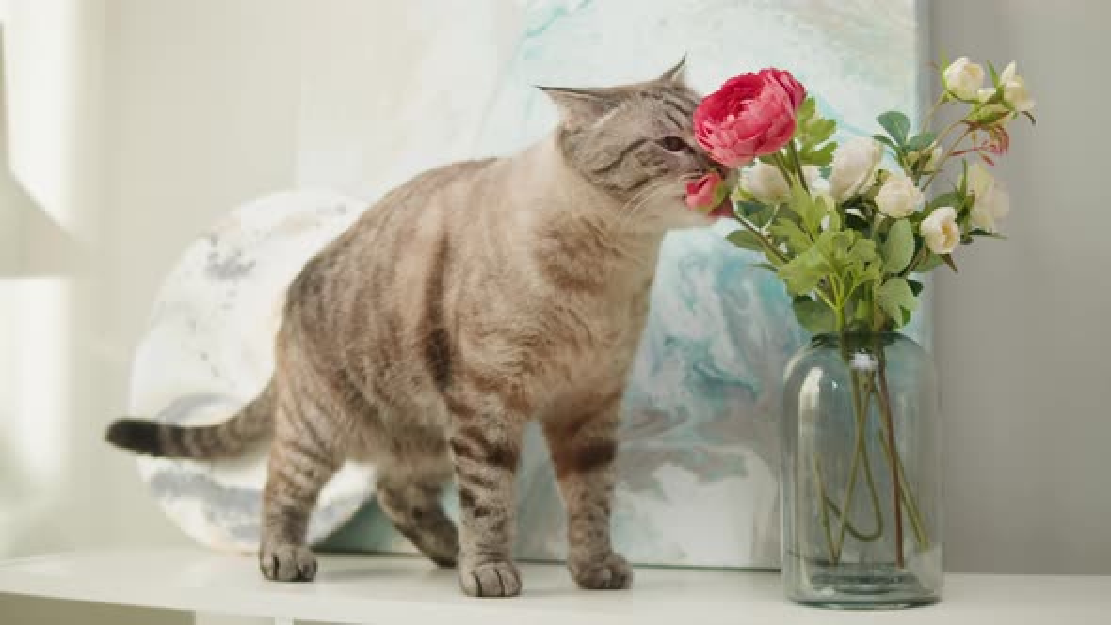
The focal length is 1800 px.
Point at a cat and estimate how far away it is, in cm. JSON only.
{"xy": [475, 339], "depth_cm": 130.9}
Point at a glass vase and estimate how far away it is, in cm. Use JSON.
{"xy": [861, 473], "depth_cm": 119.6}
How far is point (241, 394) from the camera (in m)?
1.627
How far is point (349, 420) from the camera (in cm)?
143.8
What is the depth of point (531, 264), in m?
1.300
